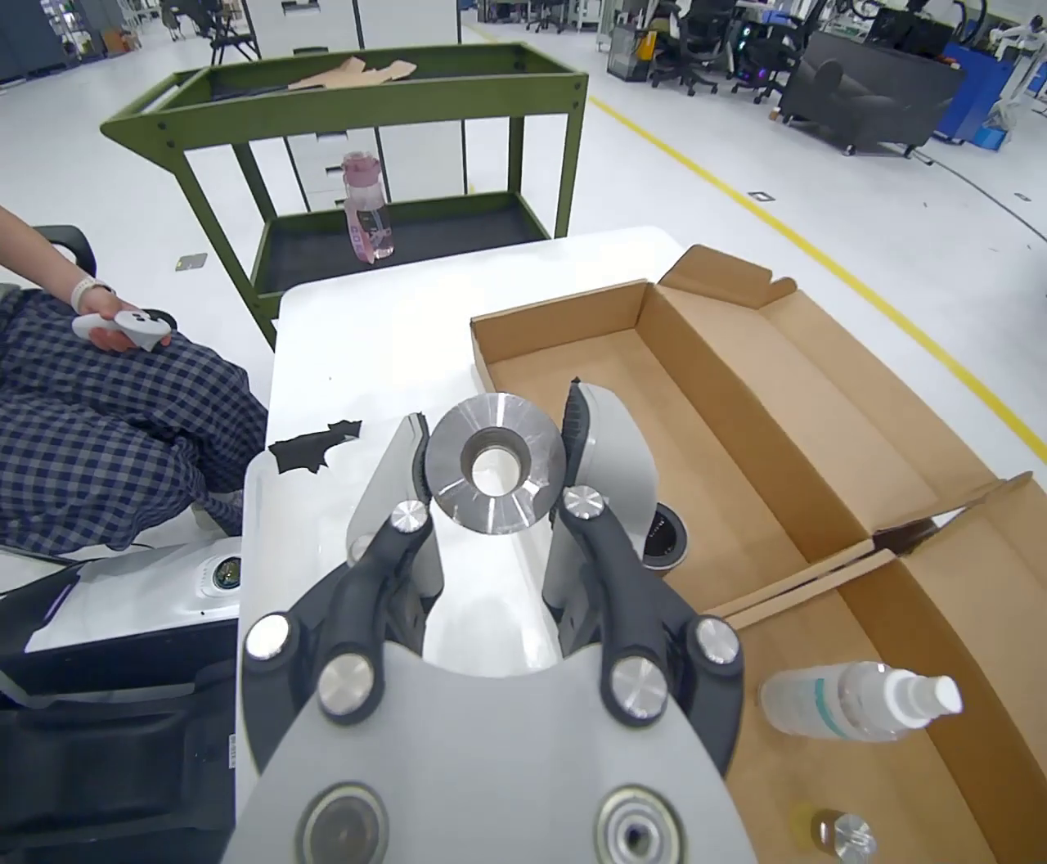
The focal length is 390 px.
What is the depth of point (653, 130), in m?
2.705
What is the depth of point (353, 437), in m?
0.292
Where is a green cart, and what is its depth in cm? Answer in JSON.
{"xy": [371, 106], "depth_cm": 55.8}
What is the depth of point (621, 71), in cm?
356.5
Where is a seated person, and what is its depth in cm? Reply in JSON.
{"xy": [97, 410], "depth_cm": 54.6}
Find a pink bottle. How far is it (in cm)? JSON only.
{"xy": [368, 209], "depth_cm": 82.9}
